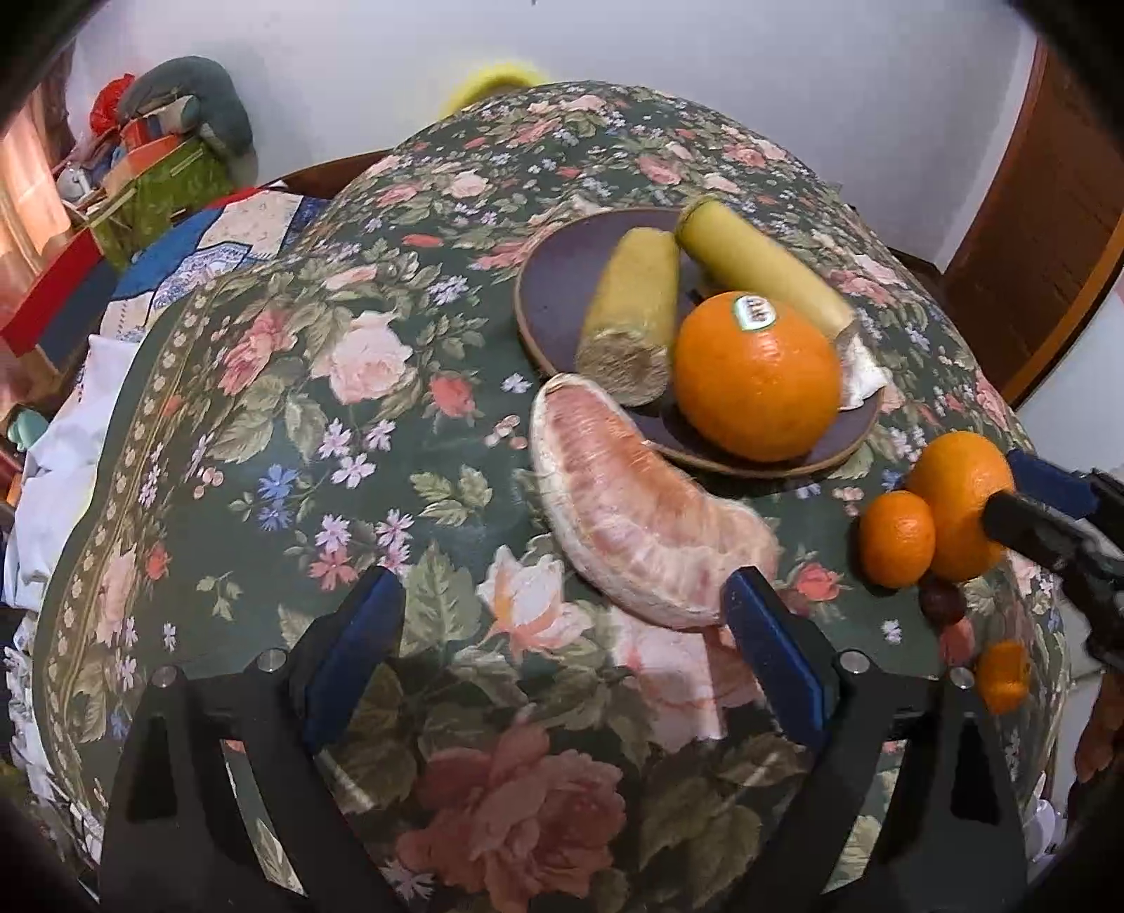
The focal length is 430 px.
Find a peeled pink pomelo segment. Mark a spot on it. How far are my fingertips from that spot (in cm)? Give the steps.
Where the fingertips would meet: at (562, 565), depth ≈ 13.1 cm
Peeled pink pomelo segment: at (633, 513), depth ≈ 12.2 cm
Forward = object depth - fingertip depth = 12.2 - 13.1 = -0.9 cm
Right of the fingertips ≈ 2.0 cm
Down from the fingertips ≈ -1.7 cm
Straight-line distance = √(forward² + right² + down²) = √((-0.9)² + 2.0² + (-1.7)²) = 2.8 cm
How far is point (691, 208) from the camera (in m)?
0.193
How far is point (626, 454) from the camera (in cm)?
12.8
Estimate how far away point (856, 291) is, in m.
0.251
